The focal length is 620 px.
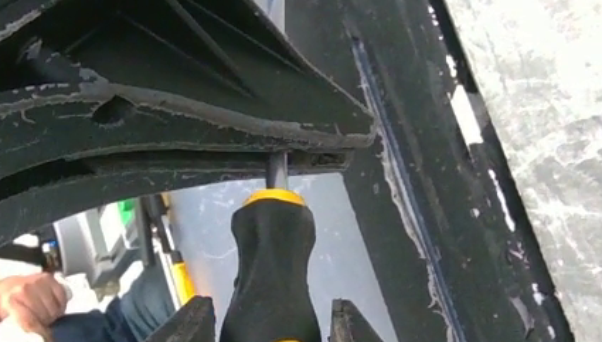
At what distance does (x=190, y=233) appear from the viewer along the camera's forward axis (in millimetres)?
680

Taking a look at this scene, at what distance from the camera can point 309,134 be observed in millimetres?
166

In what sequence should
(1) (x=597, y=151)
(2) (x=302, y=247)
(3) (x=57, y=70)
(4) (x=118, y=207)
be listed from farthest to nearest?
(4) (x=118, y=207)
(1) (x=597, y=151)
(2) (x=302, y=247)
(3) (x=57, y=70)

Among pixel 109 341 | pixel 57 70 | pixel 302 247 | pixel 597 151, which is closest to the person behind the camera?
pixel 57 70

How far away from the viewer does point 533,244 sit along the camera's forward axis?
0.288 metres

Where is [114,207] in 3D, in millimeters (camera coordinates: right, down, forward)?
(-284, 57, 929)

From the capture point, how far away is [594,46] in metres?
0.249

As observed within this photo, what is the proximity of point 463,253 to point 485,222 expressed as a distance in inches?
0.92

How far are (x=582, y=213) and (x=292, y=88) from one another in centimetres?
15.9

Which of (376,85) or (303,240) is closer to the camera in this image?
(303,240)

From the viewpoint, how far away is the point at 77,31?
0.139 m

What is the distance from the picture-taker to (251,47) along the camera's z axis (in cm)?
17.1

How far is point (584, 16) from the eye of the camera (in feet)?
0.826

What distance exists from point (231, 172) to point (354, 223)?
24.2 cm

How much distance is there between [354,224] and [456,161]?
10.1 centimetres

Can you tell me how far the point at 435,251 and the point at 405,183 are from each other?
0.042 m

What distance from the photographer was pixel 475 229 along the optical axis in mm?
315

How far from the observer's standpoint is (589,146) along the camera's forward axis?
0.256 metres

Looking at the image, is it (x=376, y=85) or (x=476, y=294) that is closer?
(x=476, y=294)

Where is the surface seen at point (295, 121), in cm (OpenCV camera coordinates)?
(-0.2, -1.3, 16.1)

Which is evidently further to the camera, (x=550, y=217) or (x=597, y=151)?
(x=550, y=217)

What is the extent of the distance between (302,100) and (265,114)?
0.016 meters

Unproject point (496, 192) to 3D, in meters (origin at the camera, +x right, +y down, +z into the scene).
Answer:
(0.095, 0.011, 0.300)
